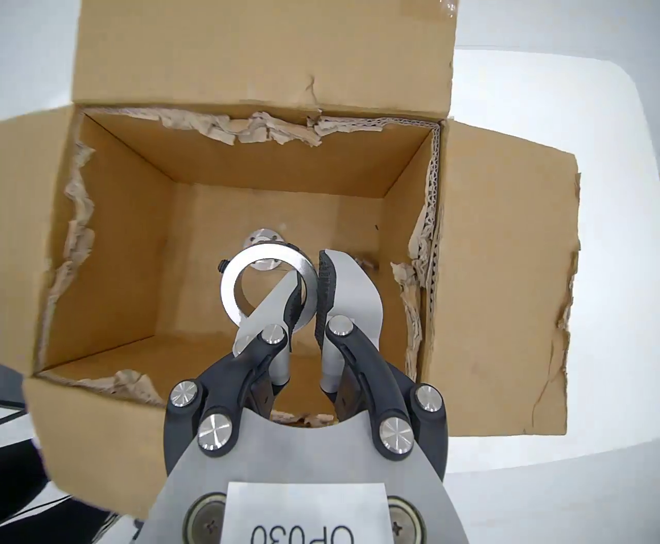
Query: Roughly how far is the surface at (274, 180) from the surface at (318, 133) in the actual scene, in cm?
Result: 11.8 cm.
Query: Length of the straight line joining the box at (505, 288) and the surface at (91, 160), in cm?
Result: 35.8 cm.
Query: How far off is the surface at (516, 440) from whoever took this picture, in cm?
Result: 29.8 cm.
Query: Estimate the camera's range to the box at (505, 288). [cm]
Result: 16.8 cm.
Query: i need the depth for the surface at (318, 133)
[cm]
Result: 19.9 cm.
